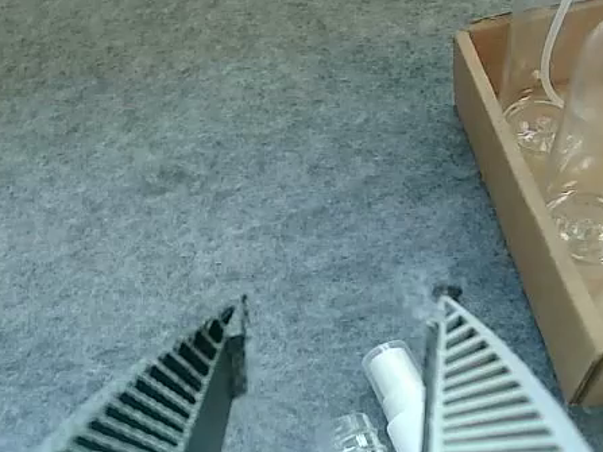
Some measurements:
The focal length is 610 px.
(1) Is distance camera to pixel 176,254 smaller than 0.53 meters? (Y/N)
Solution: Y
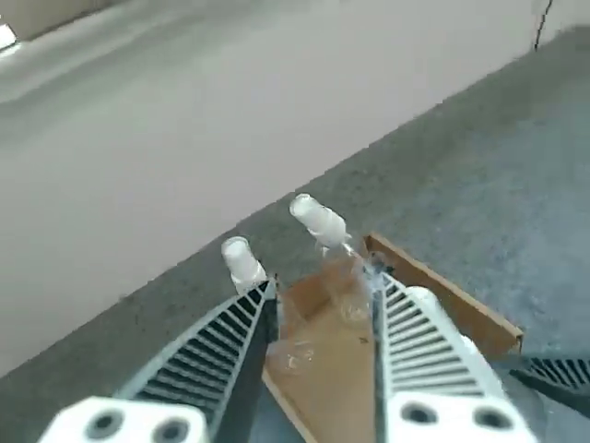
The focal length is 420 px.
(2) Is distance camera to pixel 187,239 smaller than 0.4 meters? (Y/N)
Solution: N
